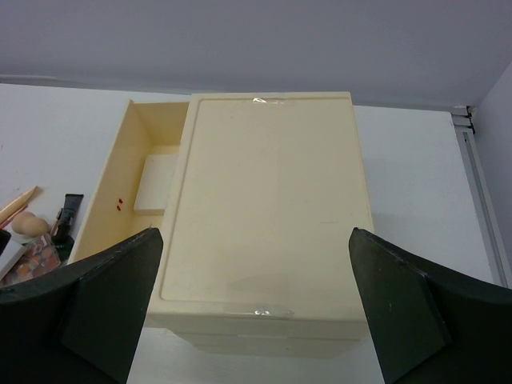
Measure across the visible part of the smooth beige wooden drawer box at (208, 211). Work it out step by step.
Real span ≈ 23.5 cm
Edges: (89, 207), (370, 218)
Span in pixels = √((370 - 89)² + (218 - 207)²) = 281 px
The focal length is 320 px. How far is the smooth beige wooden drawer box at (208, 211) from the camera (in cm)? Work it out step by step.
Depth = focal length × real span / span in pixels = 320 × 23.5 / 281 = 26.8 cm
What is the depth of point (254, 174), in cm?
27.6
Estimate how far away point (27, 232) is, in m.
0.505
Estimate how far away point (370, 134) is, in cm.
60.1
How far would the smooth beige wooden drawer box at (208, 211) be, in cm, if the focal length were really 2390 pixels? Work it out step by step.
Depth = focal length × real span / span in pixels = 2390 × 23.5 / 281 = 199.9 cm
